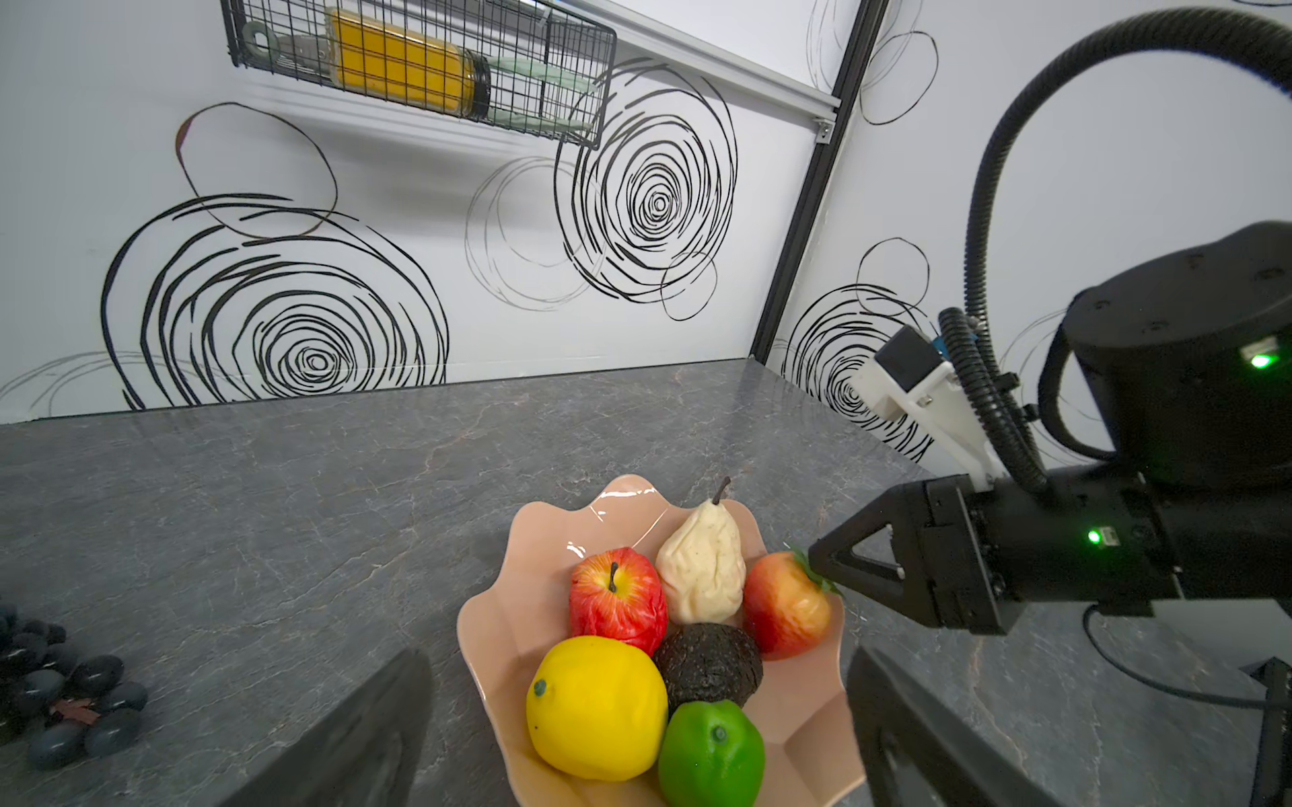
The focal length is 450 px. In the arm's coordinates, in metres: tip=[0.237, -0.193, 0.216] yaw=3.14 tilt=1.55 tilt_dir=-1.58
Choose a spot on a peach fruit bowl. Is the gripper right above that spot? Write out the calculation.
Peach fruit bowl: pixel (513, 620)
Where the gripper would land: below the picture
Error right in the picture ≈ -0.047 m
Error up in the picture ≈ 0.140 m
Picture right, in the arm's axes = (cos(yaw), sin(yaw)) = (cos(3.14), sin(3.14)) = (-1.000, 0.002)
Picture up, in the arm's axes = (-sin(yaw), cos(yaw)) = (-0.002, -1.000)
Move = error right × picture right + error up × picture up = -0.047 × (-1.000, 0.002) + 0.140 × (-0.002, -1.000) = (0.047, -0.140) m
Goal = tip + move = (0.237, -0.193) + (0.047, -0.140) = (0.284, -0.333) m
Distance to move = √(0.047² + (-0.140)²) = 0.148 m
Lined up (within 0.02 m)? 0.148 ≥ 0.02, so no
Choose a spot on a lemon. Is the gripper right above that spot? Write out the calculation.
Lemon: pixel (599, 699)
Where the gripper would land: below the picture
Error right in the picture ≈ 0.007 m
Error up in the picture ≈ 0.071 m
Picture right, in the arm's axes = (cos(yaw), sin(yaw)) = (cos(3.14), sin(3.14)) = (-1.000, 0.002)
Picture up, in the arm's axes = (-sin(yaw), cos(yaw)) = (-0.002, -1.000)
Move = error right × picture right + error up × picture up = 0.007 × (-1.000, 0.002) + 0.071 × (-0.002, -1.000) = (-0.007, -0.071) m
Goal = tip + move = (0.237, -0.193) + (-0.007, -0.071) = (0.230, -0.264) m
Distance to move = √((-0.007)² + (-0.071)²) = 0.071 m
Lined up (within 0.02 m)? 0.071 ≥ 0.02, so no
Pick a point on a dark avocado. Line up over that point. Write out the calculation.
Dark avocado: pixel (706, 660)
Where the gripper would land: below the picture
Error right in the picture ≈ 0.072 m
Error up in the picture ≈ 0.113 m
Picture right, in the arm's axes = (cos(yaw), sin(yaw)) = (cos(3.14), sin(3.14)) = (-1.000, 0.002)
Picture up, in the arm's axes = (-sin(yaw), cos(yaw)) = (-0.002, -1.000)
Move = error right × picture right + error up × picture up = 0.072 × (-1.000, 0.002) + 0.113 × (-0.002, -1.000) = (-0.072, -0.113) m
Goal = tip + move = (0.237, -0.193) + (-0.072, -0.113) = (0.165, -0.306) m
Distance to move = √((-0.072)² + (-0.113)²) = 0.134 m
Lined up already (within 0.02 m)? 0.134 ≥ 0.02, so no
